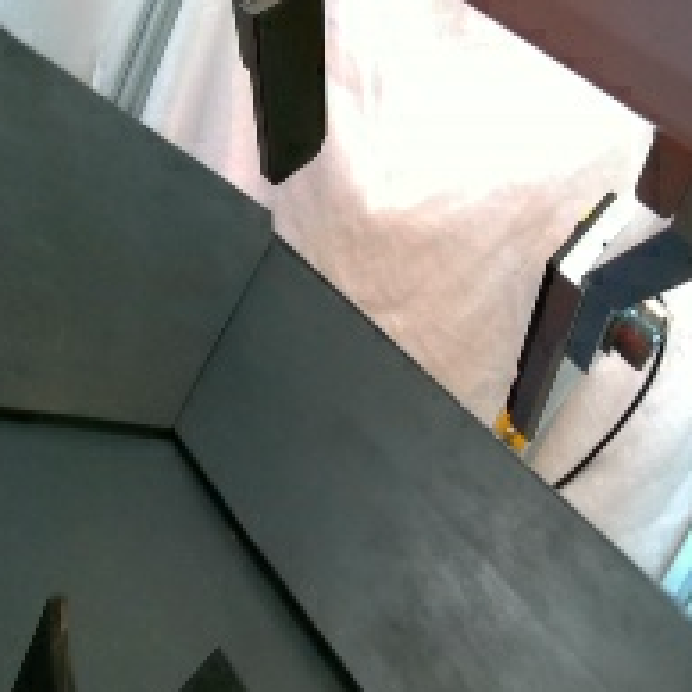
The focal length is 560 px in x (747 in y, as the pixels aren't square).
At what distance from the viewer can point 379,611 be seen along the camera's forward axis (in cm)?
38.9

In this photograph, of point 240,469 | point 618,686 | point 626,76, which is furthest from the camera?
point 240,469

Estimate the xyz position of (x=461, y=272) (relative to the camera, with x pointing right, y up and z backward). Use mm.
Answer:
(125, 59, -601)

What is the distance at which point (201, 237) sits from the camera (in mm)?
545

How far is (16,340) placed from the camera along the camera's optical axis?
38.3 cm

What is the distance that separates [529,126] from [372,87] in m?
0.203

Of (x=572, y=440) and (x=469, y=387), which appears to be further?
(x=469, y=387)

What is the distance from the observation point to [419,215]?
0.629 m

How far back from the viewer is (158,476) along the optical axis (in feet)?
1.427

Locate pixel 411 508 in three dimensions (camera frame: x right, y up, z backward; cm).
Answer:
(5.2, -9.6, -43.6)

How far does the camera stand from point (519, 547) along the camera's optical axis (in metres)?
0.416

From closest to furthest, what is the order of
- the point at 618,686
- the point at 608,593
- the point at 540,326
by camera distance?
1. the point at 540,326
2. the point at 618,686
3. the point at 608,593

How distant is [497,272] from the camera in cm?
58.5

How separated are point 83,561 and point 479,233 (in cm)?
44.0

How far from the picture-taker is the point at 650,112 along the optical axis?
0.230ft

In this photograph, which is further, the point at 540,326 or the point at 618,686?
the point at 618,686

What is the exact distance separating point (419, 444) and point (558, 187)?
0.253 metres

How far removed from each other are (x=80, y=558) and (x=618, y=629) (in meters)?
0.354

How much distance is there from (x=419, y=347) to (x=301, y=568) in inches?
10.62

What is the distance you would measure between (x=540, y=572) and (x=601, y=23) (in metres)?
0.385

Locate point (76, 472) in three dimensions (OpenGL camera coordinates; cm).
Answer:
(-18.0, -6.4, -37.7)

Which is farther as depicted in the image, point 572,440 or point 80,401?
point 572,440

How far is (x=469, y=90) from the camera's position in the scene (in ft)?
2.041
